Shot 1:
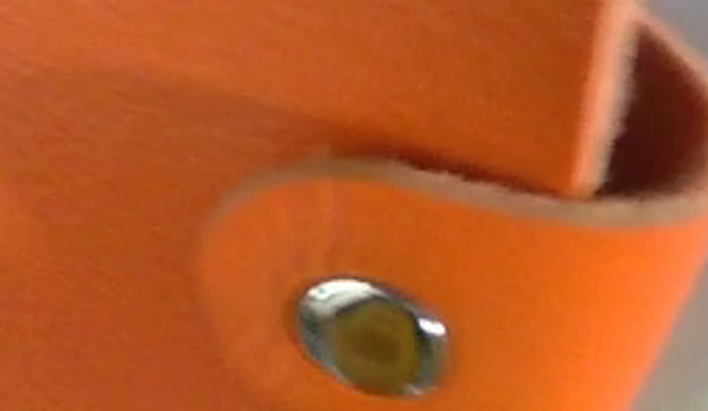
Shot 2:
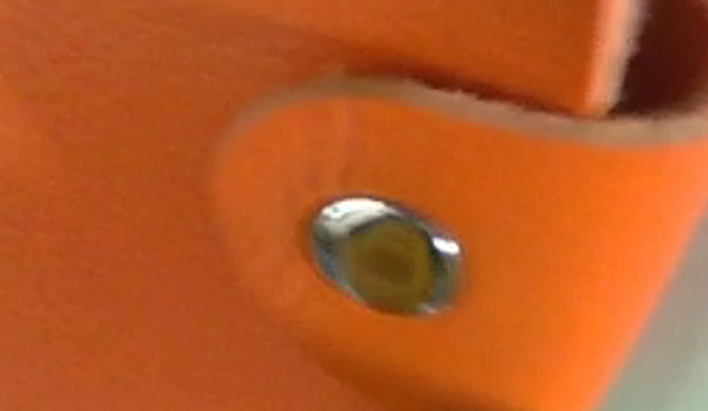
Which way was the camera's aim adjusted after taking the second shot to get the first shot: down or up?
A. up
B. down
A
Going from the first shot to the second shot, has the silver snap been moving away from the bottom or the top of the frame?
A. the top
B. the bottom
B
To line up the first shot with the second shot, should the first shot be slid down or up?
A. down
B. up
B
